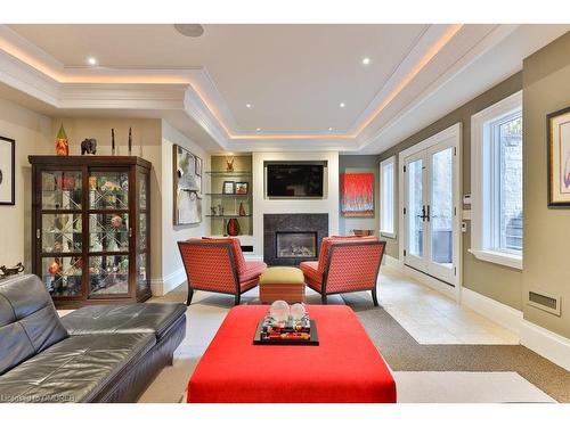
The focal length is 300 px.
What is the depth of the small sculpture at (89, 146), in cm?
387.5
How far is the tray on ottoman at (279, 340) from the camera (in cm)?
172.1
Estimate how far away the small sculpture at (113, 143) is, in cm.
403.3
